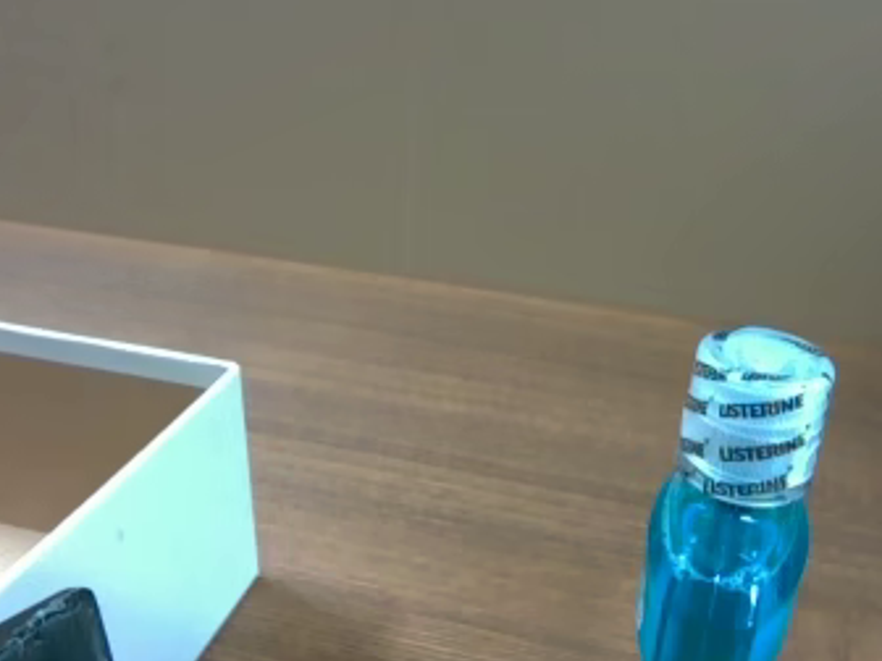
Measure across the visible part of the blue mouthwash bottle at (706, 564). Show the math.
True size ≈ 3.5 cm
Edges: (645, 555), (798, 579)
Size in the image = √((798 - 645)² + (579 - 555)²) = 155 px
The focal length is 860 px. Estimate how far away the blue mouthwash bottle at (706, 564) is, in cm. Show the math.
Depth = focal length · true size / size in the image = 860 · 3.5 / 155 = 19.4 cm
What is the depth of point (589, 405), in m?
0.505
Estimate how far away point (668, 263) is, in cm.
61.2
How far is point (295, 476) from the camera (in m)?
0.423
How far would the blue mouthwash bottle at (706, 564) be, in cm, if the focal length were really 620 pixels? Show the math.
Depth = focal length · true size / size in the image = 620 · 3.5 / 155 = 14.0 cm
